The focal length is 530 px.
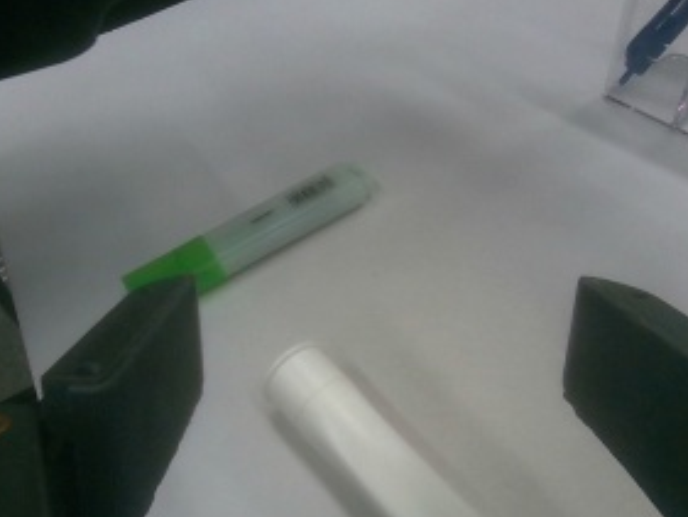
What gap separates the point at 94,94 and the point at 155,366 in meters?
0.35

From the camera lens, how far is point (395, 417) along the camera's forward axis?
184 mm

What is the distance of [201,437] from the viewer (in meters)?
0.19

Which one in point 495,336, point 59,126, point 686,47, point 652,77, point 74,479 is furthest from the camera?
point 59,126

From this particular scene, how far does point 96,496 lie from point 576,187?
0.764 feet

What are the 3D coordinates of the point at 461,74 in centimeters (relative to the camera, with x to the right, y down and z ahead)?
(6.9, -10.8, 31.6)

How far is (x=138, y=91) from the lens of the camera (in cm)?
36.2

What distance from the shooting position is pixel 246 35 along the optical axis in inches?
15.41

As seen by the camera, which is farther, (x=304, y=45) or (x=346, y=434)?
(x=304, y=45)

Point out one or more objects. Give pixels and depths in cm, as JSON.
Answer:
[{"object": "white tube", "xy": [380, 459], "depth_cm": 15.4}]

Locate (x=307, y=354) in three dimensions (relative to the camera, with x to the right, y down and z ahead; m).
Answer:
(-0.012, 0.032, 0.178)

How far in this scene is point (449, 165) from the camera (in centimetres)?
26.6

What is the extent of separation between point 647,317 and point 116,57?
41.9 centimetres

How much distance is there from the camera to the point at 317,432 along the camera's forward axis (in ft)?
0.54

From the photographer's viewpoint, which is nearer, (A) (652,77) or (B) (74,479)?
(B) (74,479)

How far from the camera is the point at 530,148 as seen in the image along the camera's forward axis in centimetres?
26.6

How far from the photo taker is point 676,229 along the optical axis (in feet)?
0.72

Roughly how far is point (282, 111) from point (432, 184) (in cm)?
11.3
